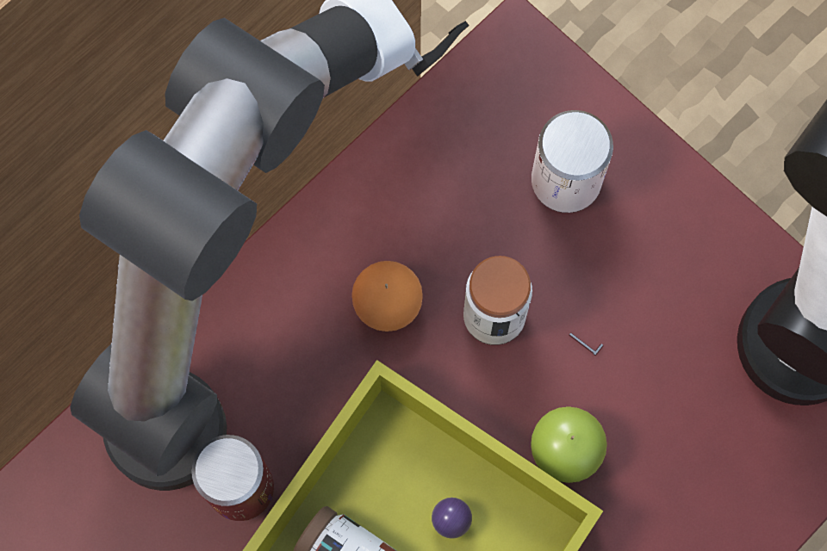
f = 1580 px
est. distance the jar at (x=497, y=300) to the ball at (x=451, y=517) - 0.22 m
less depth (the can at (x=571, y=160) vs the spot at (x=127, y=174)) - The spot at (x=127, y=174)
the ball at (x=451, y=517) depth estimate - 1.52 m
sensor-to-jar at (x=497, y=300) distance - 1.50 m
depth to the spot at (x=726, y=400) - 1.59 m
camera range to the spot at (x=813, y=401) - 1.57 m
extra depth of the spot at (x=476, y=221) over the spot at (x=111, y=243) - 0.46 m
